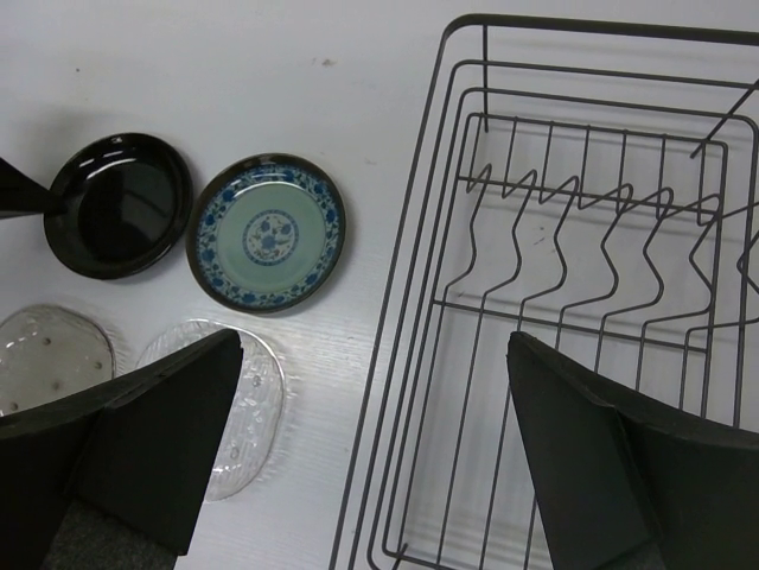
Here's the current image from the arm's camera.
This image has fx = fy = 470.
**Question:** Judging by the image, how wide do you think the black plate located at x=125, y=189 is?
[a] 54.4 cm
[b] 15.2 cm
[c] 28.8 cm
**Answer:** [b]

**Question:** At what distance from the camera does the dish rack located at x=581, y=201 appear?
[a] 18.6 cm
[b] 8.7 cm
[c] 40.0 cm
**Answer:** [c]

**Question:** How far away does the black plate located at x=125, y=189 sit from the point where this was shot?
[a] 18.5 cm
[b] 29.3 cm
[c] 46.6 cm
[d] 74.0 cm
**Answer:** [c]

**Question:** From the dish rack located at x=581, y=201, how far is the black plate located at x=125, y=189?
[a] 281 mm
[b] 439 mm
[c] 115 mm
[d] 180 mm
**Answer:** [b]

